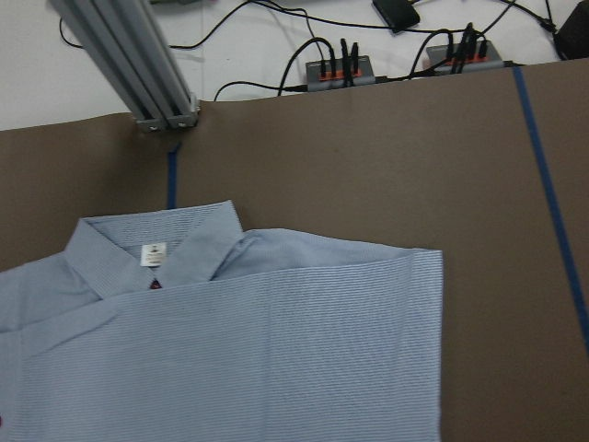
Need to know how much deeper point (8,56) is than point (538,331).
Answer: 11.2 in
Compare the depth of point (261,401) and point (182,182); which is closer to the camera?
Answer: point (261,401)
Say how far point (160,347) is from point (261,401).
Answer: 4.4 in
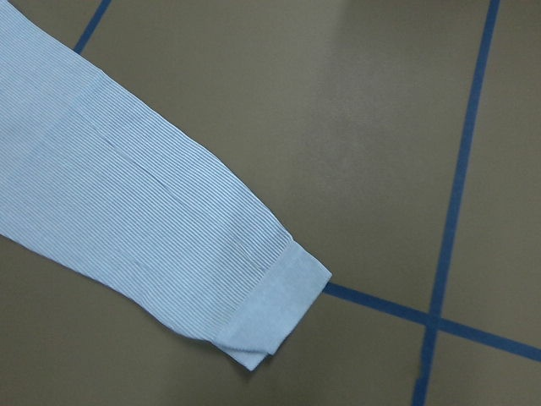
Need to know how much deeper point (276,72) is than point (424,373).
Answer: 3.4 in
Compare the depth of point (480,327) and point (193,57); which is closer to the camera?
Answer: point (480,327)
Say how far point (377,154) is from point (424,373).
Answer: 7.4 in
